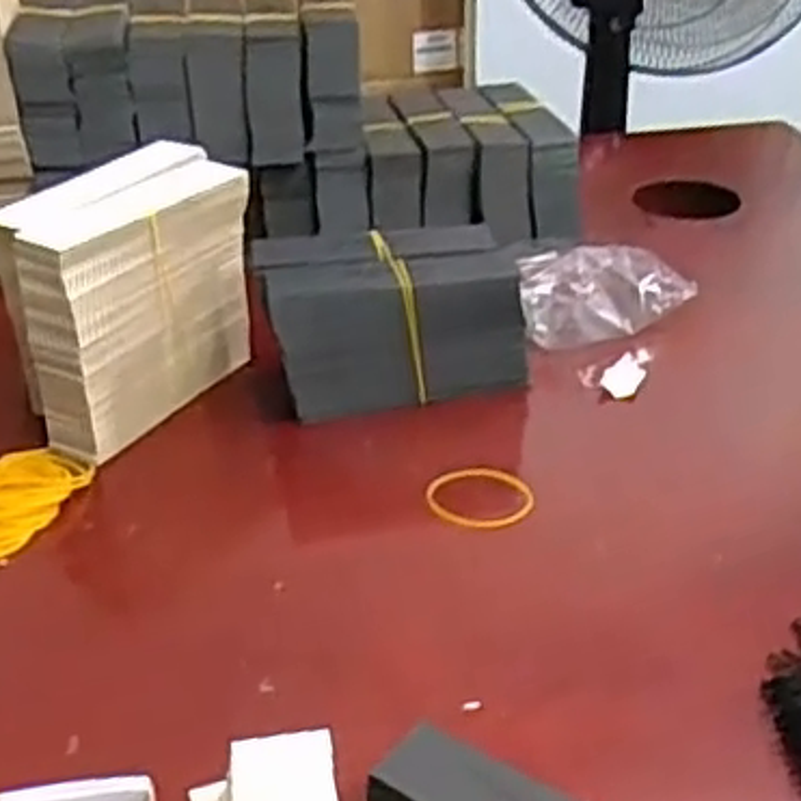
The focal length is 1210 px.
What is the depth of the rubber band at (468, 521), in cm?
57.8
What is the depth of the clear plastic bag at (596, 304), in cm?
72.6
